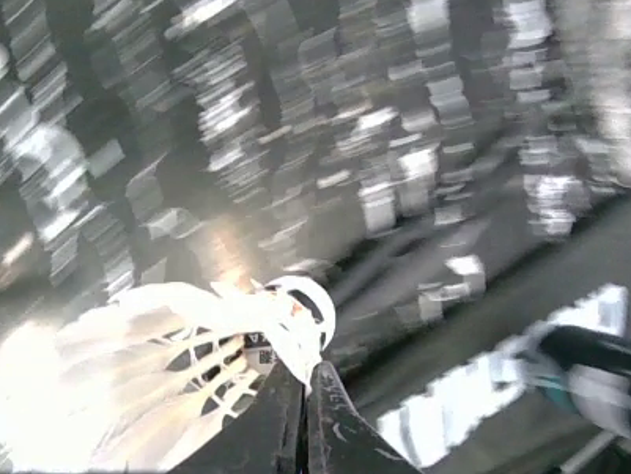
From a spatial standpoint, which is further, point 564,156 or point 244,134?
point 564,156

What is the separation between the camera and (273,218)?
1.154 ft

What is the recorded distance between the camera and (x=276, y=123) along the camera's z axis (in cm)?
35.7

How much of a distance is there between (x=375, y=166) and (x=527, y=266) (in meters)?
0.186

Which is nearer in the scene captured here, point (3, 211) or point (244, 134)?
point (3, 211)

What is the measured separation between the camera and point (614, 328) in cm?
59.8

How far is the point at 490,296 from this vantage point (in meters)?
0.474

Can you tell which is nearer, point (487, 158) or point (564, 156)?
point (487, 158)

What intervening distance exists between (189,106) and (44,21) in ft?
0.249

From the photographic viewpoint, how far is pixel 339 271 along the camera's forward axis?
0.380 metres

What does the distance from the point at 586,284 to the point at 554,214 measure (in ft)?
0.266

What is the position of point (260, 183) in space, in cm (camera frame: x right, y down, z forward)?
(-3.1, -2.9, 34.8)

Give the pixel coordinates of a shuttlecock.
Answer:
(136,375)

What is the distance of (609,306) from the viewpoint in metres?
0.592

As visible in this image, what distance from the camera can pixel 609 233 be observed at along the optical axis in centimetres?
58.9

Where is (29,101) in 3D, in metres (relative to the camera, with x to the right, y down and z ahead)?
(-0.126, -0.059, 0.274)

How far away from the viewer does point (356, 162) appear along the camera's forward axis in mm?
394

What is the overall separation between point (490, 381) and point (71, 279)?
0.325 m
